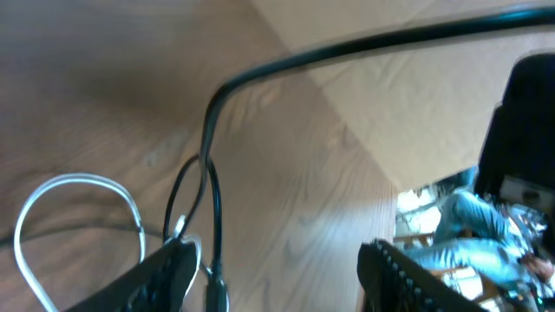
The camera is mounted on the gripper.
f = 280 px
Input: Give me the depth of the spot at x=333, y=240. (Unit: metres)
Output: 0.530 metres
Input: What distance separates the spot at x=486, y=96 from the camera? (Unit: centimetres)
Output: 63.9 centimetres
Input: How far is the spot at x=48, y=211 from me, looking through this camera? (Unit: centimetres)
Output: 25.4 centimetres
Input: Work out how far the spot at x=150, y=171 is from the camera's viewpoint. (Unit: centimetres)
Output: 34.0 centimetres
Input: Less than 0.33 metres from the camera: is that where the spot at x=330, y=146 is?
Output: nope
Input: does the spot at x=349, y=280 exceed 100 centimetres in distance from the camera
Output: nope
